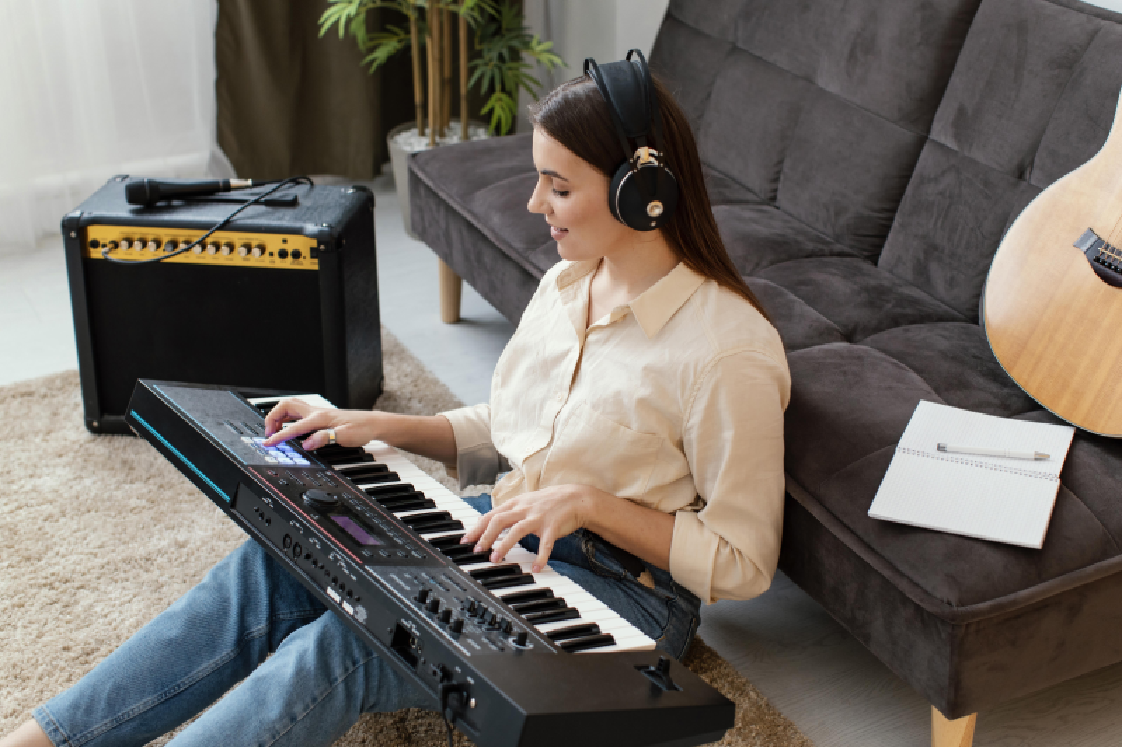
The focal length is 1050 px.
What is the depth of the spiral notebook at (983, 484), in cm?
136.2
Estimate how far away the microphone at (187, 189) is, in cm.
210.2
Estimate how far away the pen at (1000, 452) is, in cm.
140.3
